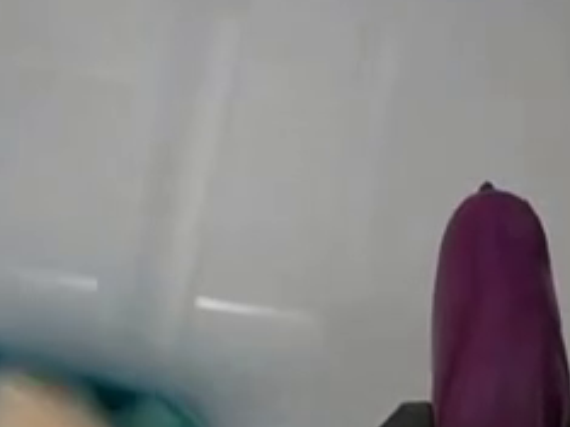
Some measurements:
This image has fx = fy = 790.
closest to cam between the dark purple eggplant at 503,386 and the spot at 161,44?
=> The dark purple eggplant at 503,386
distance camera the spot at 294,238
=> About 33.2 centimeters
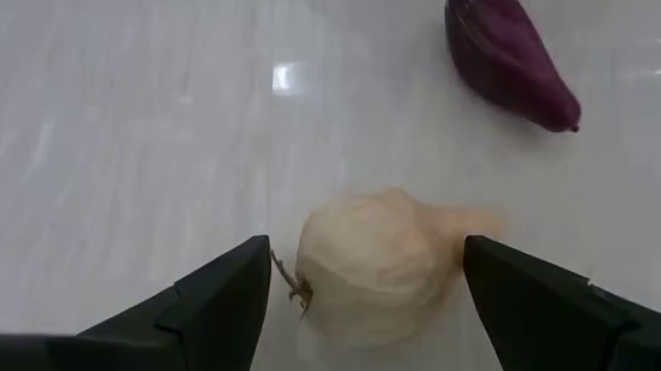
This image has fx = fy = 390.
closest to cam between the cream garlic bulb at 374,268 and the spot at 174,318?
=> The spot at 174,318
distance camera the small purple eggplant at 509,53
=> About 12.3 centimeters
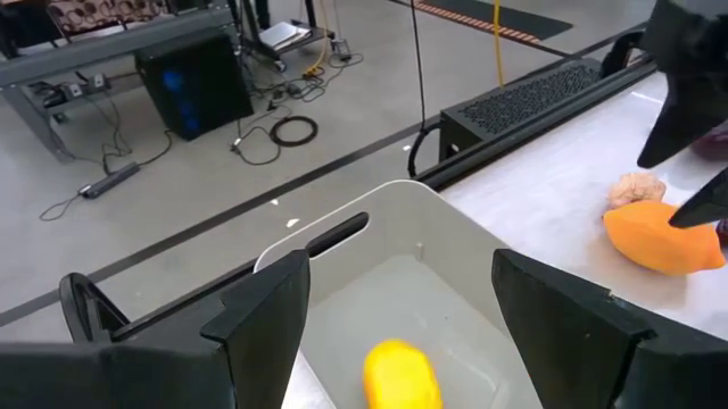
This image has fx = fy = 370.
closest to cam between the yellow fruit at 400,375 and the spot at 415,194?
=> The yellow fruit at 400,375
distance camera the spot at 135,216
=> About 176.0 centimeters
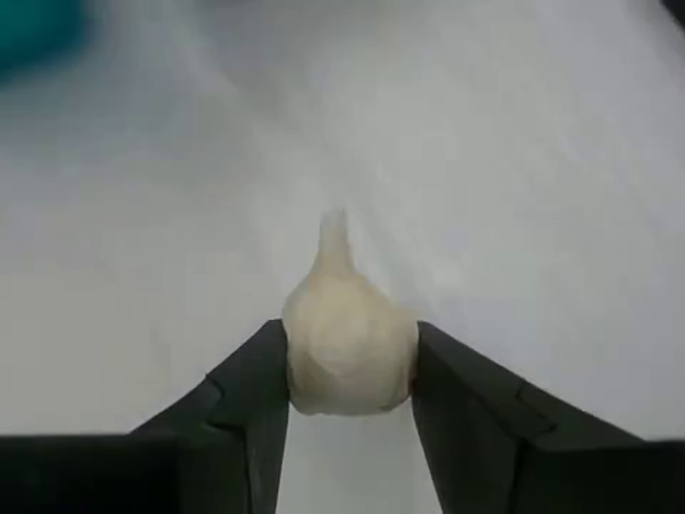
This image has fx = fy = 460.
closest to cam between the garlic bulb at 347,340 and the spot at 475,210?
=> The garlic bulb at 347,340
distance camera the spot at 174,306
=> About 22.9 centimeters
